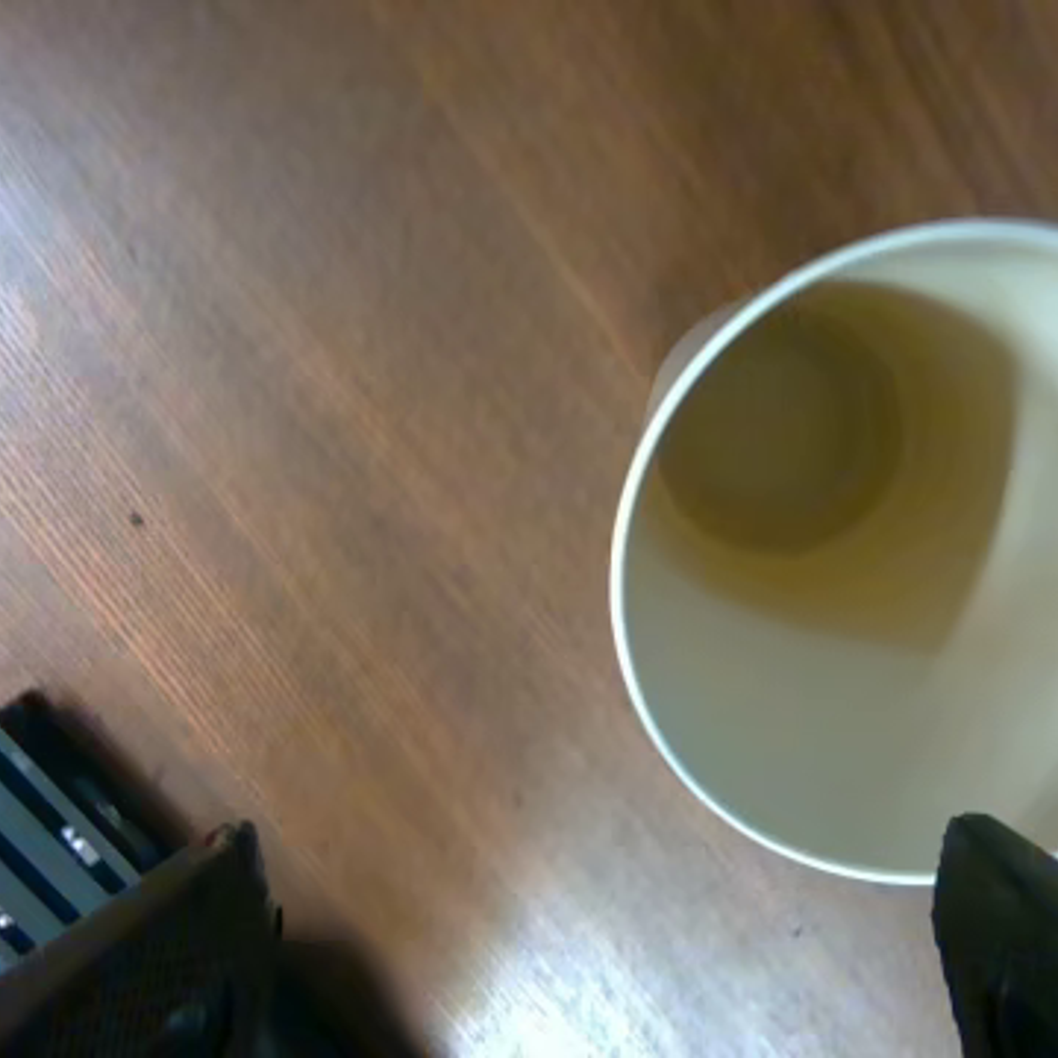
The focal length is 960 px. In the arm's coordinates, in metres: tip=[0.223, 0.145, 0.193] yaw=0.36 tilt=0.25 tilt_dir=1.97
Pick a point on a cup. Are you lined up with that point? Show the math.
Cup: pixel (974, 659)
Going straight down, the gripper lands at: (619, 505)
Offset right in the image: about 0.067 m
Offset up in the image: about -0.006 m
Image right, in the arm's axes = (cos(yaw), sin(yaw)) = (cos(0.36), sin(0.36)) = (0.936, 0.352)
Image up, in the arm's axes = (-sin(yaw), cos(yaw)) = (-0.352, 0.936)
Move = offset right * image right + offset up * image up = 0.067 * (0.936, 0.352) + (-0.006) * (-0.352, 0.936) = (0.065, 0.018) m
Target = tip + move = (0.223, 0.145) + (0.065, 0.018) = (0.288, 0.163) m
Length of the move = sqrt(0.065^2 + 0.018^2) = 0.067 m
Lined up (within 0.02 m)? 0.067 >= 0.02, so no
